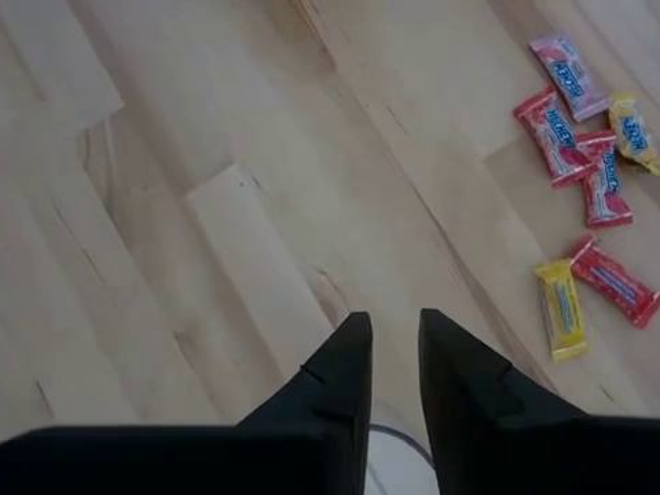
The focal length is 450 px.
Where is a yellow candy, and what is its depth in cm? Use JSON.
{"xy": [568, 344], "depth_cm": 26.9}
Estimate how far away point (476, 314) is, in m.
0.28
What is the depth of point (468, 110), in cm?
29.6
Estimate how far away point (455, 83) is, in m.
0.30
